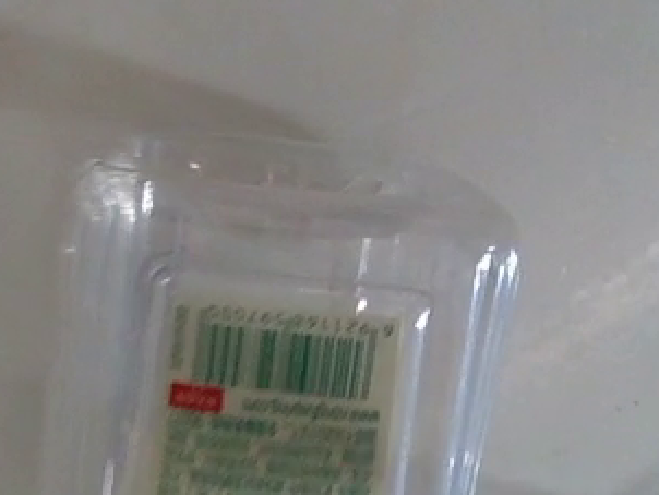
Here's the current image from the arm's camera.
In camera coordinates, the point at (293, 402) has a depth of 10 centimetres.
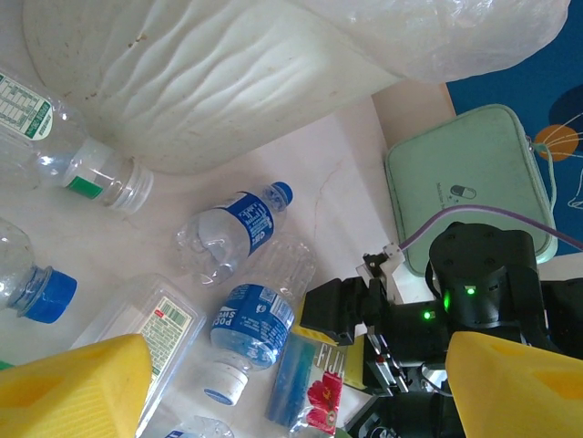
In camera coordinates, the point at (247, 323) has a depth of 29 centimetres.
